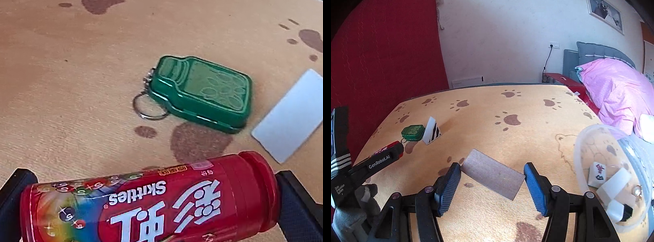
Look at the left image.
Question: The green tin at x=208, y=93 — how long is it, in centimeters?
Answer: The true length of the green tin at x=208, y=93, not its pixel size, is 6.4 cm.

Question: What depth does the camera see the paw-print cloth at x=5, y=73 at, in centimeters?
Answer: The paw-print cloth at x=5, y=73 is at a depth of 19.3 cm.

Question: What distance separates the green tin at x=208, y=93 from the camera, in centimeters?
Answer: The distance from the camera to the green tin at x=208, y=93 is 17.7 cm.

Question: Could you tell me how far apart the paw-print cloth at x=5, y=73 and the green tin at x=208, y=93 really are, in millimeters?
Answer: Measured point to point, the paw-print cloth at x=5, y=73 and the green tin at x=208, y=93 are 137 mm apart.

